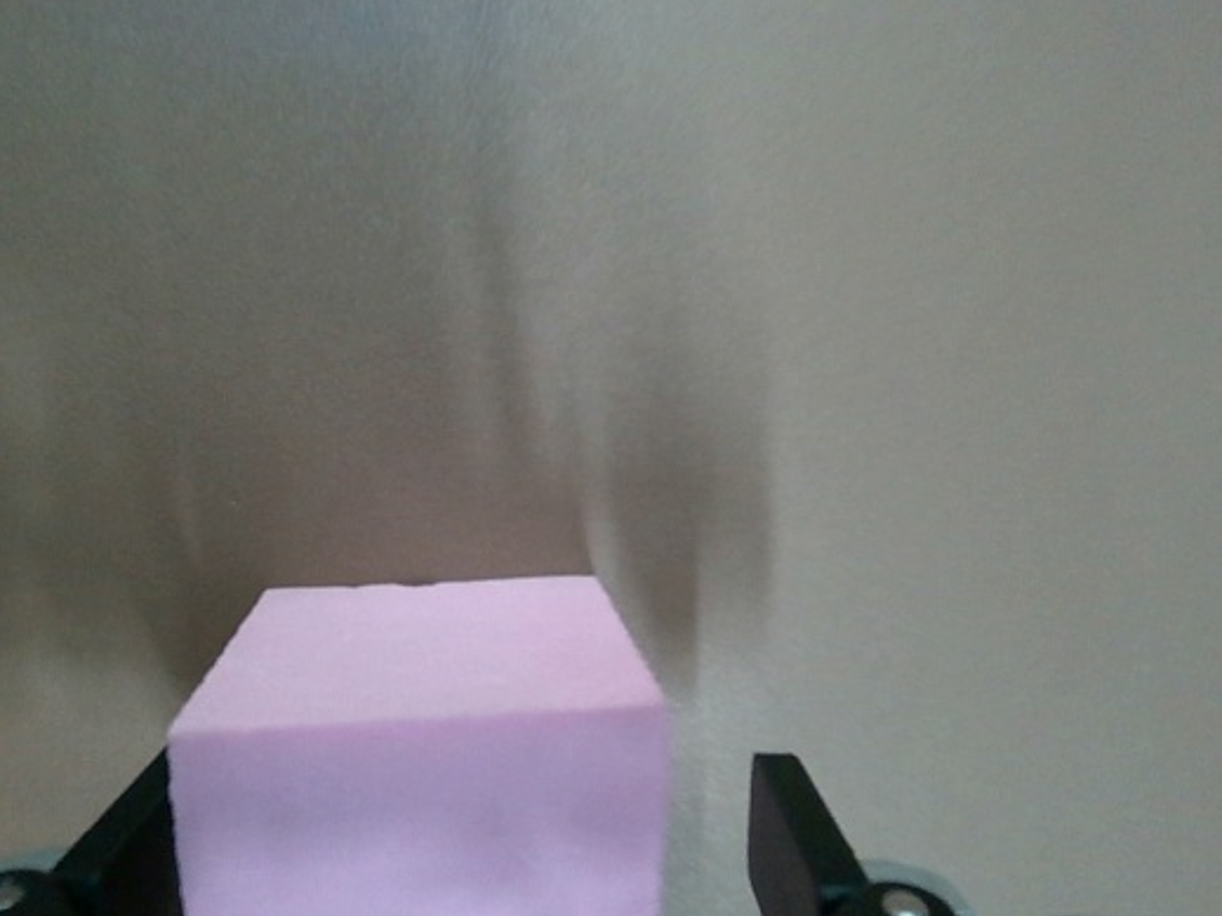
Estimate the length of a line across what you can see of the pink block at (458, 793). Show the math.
True span ≈ 6.0 cm
Edges: (173, 793), (667, 793)
Span in pixels = 667 − 173 = 494 px
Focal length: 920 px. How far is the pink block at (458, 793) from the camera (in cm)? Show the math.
Depth = focal length × true span / span in pixels = 920 × 6.0 / 494 = 11.2 cm
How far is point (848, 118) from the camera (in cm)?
16.6
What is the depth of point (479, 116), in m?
0.159
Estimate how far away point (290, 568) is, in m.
0.167
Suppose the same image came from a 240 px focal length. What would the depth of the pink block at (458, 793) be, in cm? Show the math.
Depth = focal length × true span / span in pixels = 240 × 6.0 / 494 = 2.9 cm
